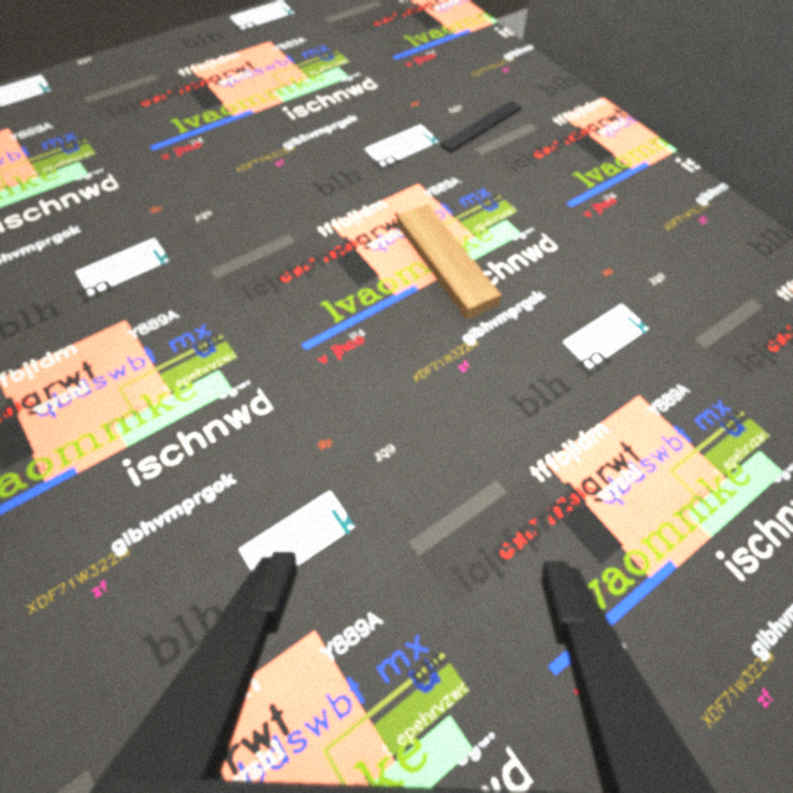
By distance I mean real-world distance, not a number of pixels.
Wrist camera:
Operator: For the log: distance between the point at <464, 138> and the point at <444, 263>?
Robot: roughly 0.17 m
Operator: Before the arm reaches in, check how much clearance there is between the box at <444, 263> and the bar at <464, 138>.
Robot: roughly 0.08 m
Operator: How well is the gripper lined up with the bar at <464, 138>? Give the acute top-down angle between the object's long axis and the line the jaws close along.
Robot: roughly 47°
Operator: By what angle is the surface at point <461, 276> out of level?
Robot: roughly 0°
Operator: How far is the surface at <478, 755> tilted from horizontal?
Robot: roughly 0°
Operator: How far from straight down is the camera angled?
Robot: roughly 31°
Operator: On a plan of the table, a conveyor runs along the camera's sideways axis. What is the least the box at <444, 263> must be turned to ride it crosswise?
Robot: roughly 28°
